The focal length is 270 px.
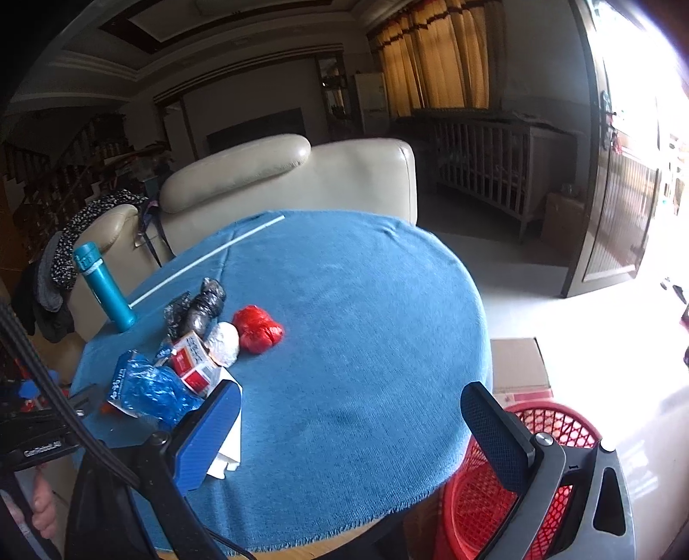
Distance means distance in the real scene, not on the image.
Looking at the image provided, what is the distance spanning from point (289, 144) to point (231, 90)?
3.755 metres

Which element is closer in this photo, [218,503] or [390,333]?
[218,503]

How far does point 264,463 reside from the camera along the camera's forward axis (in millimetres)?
219

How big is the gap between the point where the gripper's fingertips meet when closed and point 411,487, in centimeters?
14.6

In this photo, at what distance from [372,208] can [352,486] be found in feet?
2.624

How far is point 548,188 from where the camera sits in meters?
1.251

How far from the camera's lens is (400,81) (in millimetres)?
2716

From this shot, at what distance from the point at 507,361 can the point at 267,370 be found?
430 millimetres

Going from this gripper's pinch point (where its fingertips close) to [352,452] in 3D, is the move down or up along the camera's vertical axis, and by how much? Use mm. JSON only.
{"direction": "down", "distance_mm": 104}

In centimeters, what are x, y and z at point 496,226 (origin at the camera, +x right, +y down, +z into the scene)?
(108.8, -55.9, 167.2)

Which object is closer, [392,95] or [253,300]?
[253,300]

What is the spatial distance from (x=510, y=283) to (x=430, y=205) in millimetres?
1171

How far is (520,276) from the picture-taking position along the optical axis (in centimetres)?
124.8

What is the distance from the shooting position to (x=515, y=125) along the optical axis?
110.4 centimetres

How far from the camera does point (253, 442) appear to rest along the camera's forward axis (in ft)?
0.782

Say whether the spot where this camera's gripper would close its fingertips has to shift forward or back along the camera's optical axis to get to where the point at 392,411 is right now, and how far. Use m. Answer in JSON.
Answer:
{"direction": "forward", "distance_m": 0.119}

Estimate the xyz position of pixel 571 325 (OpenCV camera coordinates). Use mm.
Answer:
(1067, 111, 932)

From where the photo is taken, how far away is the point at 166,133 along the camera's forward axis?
2.732 m

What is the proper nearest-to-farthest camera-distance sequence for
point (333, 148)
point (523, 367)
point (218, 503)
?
point (218, 503), point (523, 367), point (333, 148)

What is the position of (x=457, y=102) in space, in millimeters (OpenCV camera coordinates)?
(1185, -2195, 2095)

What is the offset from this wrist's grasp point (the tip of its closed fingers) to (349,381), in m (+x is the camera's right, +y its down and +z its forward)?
(0.000, 0.050, 0.156)

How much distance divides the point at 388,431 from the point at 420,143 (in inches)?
111.46

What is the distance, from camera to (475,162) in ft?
5.433

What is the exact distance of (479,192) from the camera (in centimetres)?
177.1

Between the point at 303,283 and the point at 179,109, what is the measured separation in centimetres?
440.5

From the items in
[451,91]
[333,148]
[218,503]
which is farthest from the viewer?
[451,91]

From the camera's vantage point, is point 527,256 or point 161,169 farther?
point 161,169
